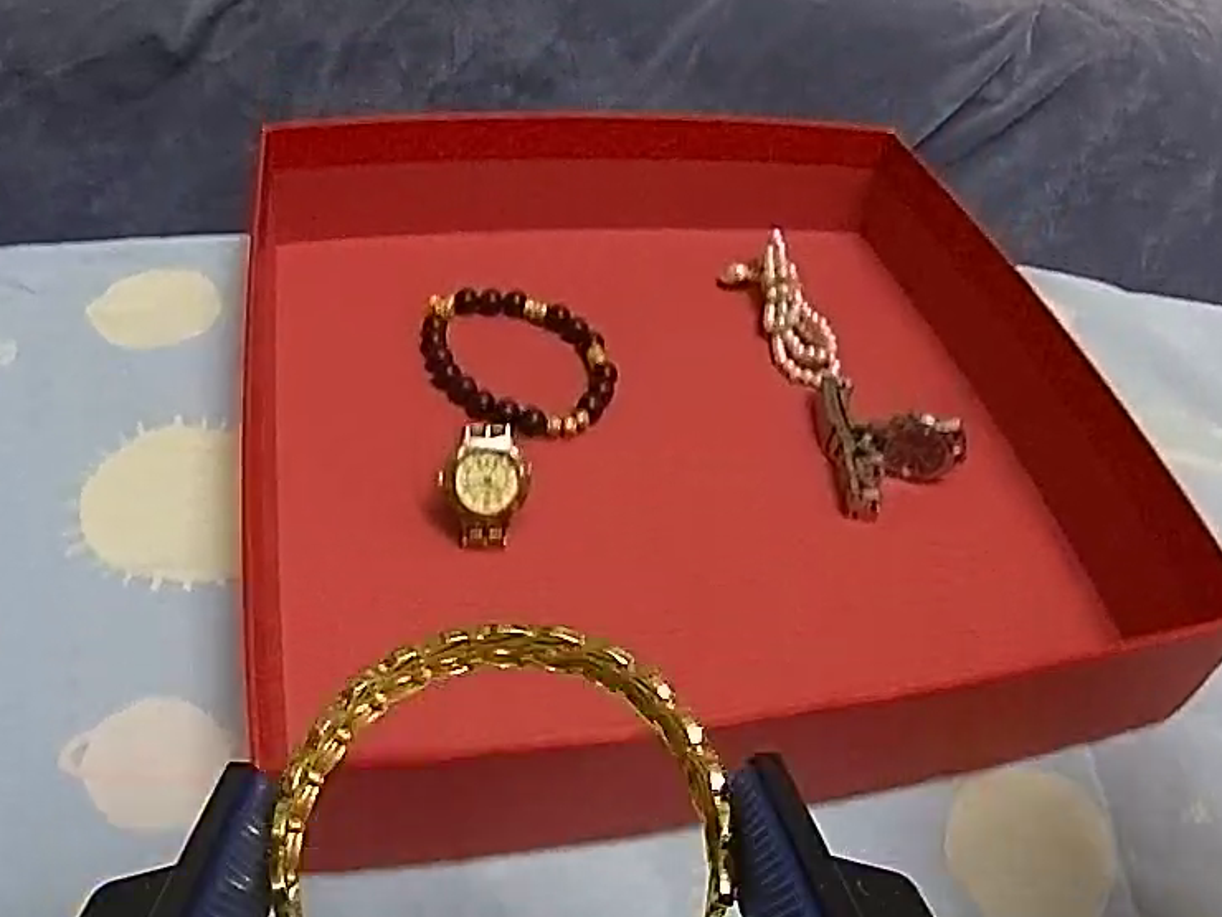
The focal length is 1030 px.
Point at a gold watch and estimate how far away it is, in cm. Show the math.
Pixel: (489, 476)
Opposite edges: (459, 538), (509, 429)
Size in the image = √((509 - 459)² + (538 - 429)²) = 120 px
True size ≈ 3.2 cm
Distance = focal length · true size / size in the image = 1030 · 3.2 / 120 = 27.5 cm
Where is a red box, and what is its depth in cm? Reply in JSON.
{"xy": [1031, 603], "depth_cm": 26.9}
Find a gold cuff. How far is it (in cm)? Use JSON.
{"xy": [453, 656], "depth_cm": 13.0}
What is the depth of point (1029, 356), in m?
0.297
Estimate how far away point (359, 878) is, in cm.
20.7
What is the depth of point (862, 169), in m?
0.371
